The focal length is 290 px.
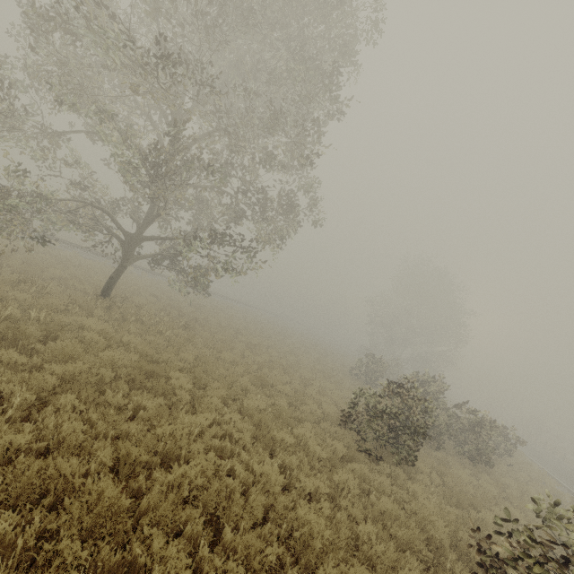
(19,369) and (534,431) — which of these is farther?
(534,431)

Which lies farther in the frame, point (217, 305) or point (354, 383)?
point (217, 305)

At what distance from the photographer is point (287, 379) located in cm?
1493

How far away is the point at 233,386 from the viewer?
33.7 feet

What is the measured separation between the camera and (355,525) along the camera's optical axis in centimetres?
582

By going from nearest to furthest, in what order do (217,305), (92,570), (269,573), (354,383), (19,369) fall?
(92,570), (269,573), (19,369), (354,383), (217,305)

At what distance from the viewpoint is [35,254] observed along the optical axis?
1736 centimetres

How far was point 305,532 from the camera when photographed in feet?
16.3

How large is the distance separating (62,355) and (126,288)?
47.2ft

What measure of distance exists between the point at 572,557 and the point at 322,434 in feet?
20.6

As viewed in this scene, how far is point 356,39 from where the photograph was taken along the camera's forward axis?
39.3 feet

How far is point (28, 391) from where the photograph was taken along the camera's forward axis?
548cm

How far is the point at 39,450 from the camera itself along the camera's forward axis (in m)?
4.59

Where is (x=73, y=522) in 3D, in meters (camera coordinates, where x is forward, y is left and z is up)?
(3.50, 2.59, -2.87)

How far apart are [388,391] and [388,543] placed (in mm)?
5418

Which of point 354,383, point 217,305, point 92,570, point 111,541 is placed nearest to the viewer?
point 92,570

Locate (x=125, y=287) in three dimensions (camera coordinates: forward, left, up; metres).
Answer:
(19.72, 11.12, -0.03)

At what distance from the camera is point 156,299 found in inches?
784

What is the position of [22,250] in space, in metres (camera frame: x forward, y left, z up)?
(16.62, 15.30, 2.10)

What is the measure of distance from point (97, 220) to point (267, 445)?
544 inches

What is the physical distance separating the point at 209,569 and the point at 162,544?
2.24 ft

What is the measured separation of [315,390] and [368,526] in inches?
355
